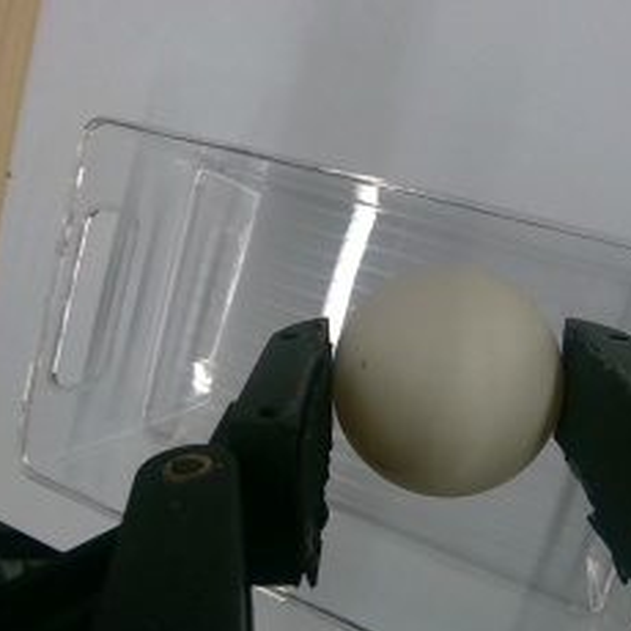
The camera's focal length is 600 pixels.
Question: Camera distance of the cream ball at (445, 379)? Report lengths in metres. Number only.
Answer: 0.092

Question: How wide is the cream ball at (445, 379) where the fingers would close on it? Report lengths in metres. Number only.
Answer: 0.037

